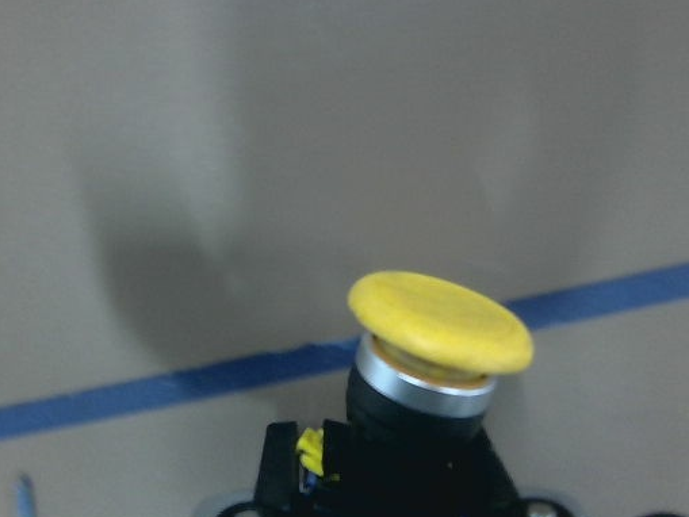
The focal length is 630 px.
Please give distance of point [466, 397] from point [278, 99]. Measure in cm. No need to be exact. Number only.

10

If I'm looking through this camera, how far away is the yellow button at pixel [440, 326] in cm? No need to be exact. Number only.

14

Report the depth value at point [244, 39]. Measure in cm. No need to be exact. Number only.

18

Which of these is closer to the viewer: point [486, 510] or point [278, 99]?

point [486, 510]

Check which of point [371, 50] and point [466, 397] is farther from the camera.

point [371, 50]

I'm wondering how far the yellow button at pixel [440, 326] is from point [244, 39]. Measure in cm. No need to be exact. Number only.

10

